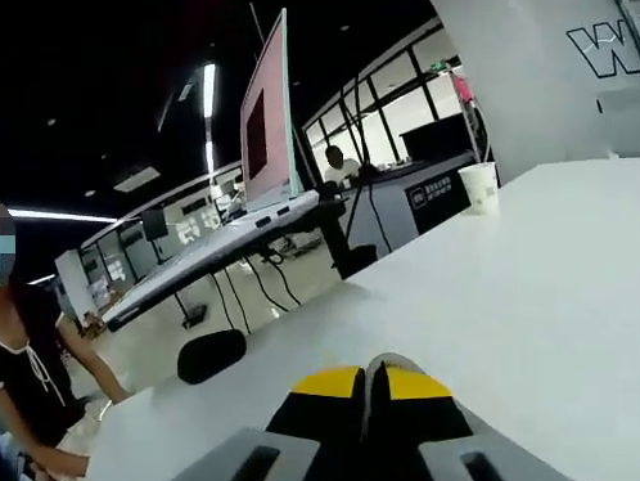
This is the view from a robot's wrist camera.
From the lens, point (414, 48) is about 2.8 metres away.
In camera coordinates, point (533, 43) has a depth of 1.2 metres.
The segment joining point (417, 122) and point (226, 170) has a length of 4.8 metres.
The range offset of point (226, 170) beyond point (512, 48) is 5.1 metres.
Of the two, point (261, 129) and point (417, 122), the farther is point (417, 122).
Measured in 3D, the distance from point (512, 48) to point (494, 111) is 0.6 metres.
A string stretched from point (261, 129) to point (414, 48) would measure 3.7 metres.
